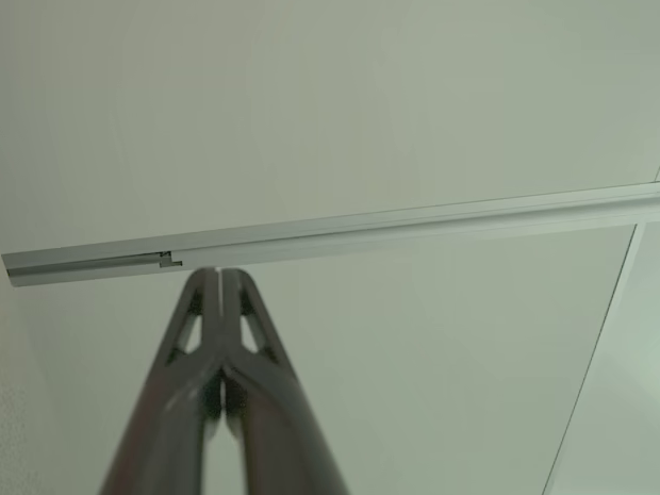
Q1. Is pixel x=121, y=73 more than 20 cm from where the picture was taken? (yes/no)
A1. Yes

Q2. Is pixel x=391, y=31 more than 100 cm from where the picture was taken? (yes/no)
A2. No

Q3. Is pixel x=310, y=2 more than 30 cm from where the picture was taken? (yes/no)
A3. Yes

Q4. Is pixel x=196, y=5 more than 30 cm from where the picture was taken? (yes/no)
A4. Yes

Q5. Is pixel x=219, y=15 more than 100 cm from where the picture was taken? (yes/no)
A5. No

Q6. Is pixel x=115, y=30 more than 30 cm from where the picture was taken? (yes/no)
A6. Yes

